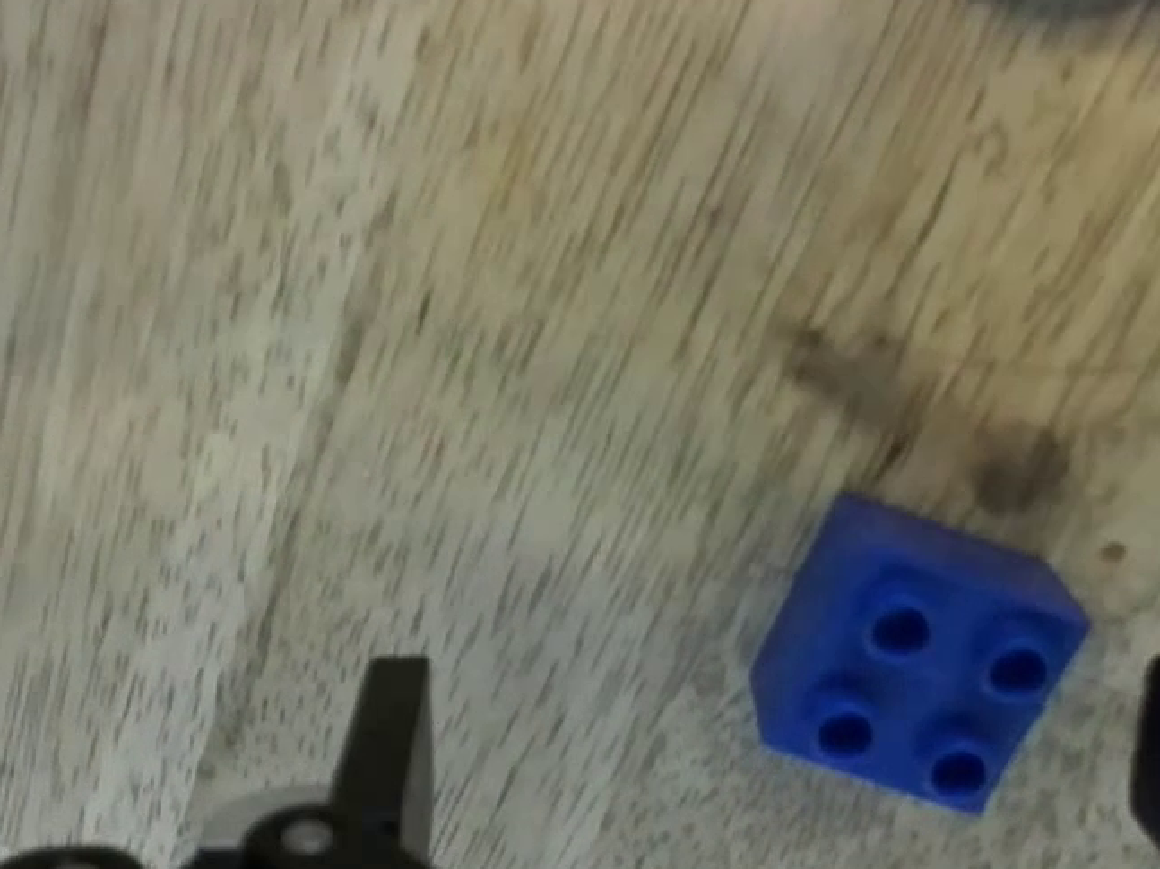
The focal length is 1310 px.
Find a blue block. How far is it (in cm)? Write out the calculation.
Position in the image: (927, 649)
Endpoints: (778, 607), (1044, 705)
Apparent span = √((1044 - 778)² + (705 - 607)²) = 283 px
Actual span ≈ 3.6 cm
Depth = focal length × actual span / apparent span = 1310 × 3.6 / 283 = 16.7 cm
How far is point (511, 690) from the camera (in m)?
0.19
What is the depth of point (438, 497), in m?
0.18
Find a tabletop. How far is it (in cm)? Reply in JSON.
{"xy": [70, 389], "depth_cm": 17.7}
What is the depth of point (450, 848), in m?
0.20
